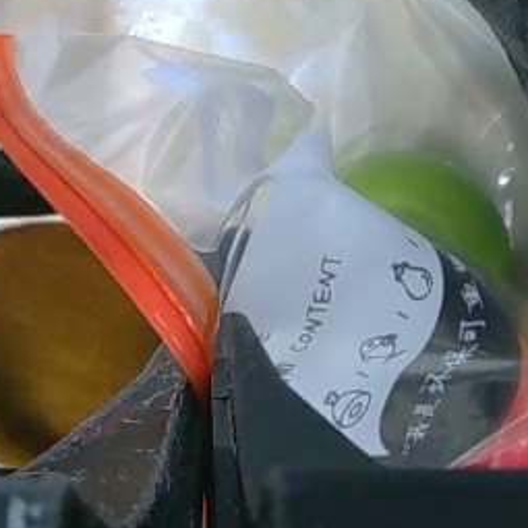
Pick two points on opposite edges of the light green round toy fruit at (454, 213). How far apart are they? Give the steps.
Physical span ≈ 6.5 cm
Endpoints: (369, 156), (512, 252)
Span in pixels = √((512 − 369)² + (252 − 156)²) = 172 px
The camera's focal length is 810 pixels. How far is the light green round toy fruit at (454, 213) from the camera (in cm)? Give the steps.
Distance = focal length × physical span ÷ span in pixels = 810 × 6.5 ÷ 172 = 30.6 cm
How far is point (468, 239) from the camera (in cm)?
30.0
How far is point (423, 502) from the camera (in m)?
0.033
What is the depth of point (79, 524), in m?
0.033
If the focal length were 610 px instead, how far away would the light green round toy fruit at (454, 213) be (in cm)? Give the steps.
Distance = focal length × physical span ÷ span in pixels = 610 × 6.5 ÷ 172 = 23.1 cm
